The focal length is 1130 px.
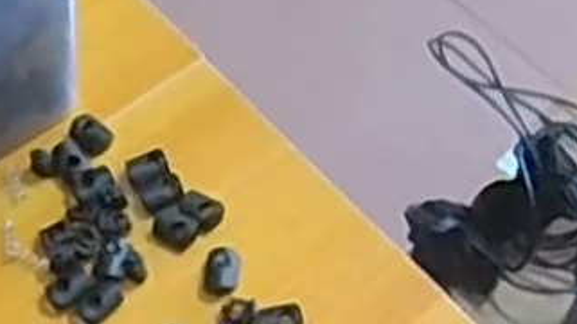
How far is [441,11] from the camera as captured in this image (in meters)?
1.233

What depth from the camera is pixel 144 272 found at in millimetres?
516

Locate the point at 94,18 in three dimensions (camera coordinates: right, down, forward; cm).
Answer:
(-10.3, -7.6, 60.0)

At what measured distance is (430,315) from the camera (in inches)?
19.91

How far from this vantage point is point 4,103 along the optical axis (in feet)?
1.824

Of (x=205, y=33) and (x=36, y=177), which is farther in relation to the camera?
(x=205, y=33)

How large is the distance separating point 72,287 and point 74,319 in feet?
0.049

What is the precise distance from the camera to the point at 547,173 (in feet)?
2.575

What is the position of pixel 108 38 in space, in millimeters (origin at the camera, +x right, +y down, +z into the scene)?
(-94, -64, 592)

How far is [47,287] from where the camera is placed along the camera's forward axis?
512 mm

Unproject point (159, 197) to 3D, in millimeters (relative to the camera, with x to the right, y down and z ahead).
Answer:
(-61, 16, 534)

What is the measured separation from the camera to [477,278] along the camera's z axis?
30.94 inches

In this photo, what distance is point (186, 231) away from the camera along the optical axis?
522 mm

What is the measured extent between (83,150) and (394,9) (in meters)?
0.767

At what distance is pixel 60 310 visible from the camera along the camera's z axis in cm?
50.7

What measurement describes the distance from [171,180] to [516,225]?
334 millimetres

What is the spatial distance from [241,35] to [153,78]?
77.2 centimetres

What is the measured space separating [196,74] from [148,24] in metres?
0.044

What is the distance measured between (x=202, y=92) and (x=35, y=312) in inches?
5.46
